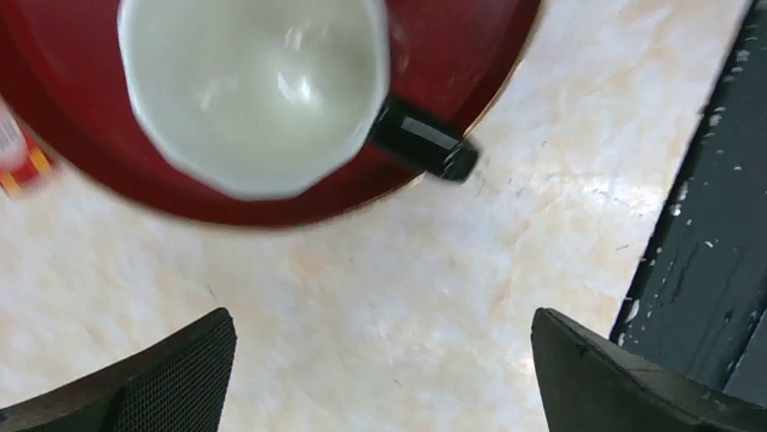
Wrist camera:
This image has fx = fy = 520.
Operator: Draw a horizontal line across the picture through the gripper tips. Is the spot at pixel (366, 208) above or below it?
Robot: Above
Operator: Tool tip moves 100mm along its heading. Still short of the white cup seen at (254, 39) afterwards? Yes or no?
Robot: No
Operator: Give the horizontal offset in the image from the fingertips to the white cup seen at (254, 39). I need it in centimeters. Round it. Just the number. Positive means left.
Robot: +4
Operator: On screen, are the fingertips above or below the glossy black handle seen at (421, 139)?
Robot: Below
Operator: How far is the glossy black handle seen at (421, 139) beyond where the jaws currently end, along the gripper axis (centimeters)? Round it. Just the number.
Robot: 5
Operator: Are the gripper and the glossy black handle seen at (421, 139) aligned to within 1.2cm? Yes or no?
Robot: No
